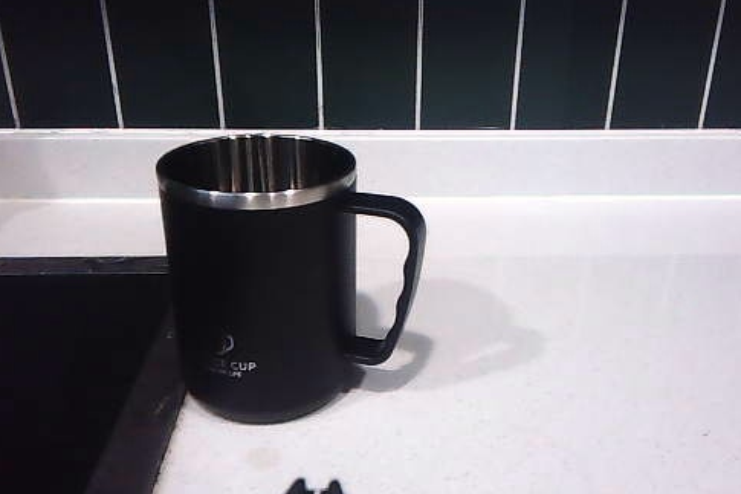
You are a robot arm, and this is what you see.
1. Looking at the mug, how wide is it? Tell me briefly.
The physical width of the mug comes out to 4.2 inches.
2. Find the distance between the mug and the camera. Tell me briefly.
The estimated depth of the mug from the camera is 10.4 inches.
